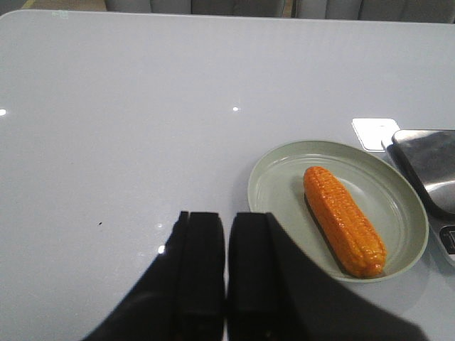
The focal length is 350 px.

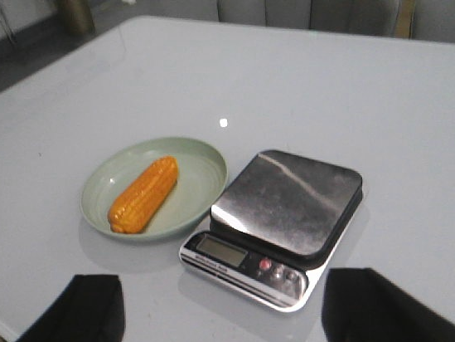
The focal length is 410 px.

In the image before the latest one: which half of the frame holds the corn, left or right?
right
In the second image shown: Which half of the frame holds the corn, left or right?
left
